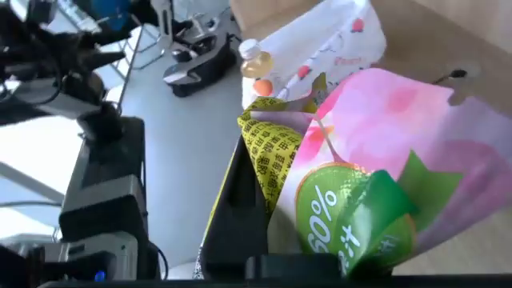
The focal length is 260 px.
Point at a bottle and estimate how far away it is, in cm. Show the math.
Pixel: (257, 67)
Opposite edges: (254, 39), (258, 77)
Size in pixels = sqrt((258 - 254)^2 + (77 - 39)^2) = 38 px
Physical size: about 7.2 cm
Depth = focal length * physical size / size in pixels = 260 * 7.2 / 38 = 49.3 cm
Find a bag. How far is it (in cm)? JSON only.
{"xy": [330, 43], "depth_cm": 50.2}
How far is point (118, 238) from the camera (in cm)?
43.9
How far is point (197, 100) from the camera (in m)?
2.056
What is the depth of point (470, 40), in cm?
53.0
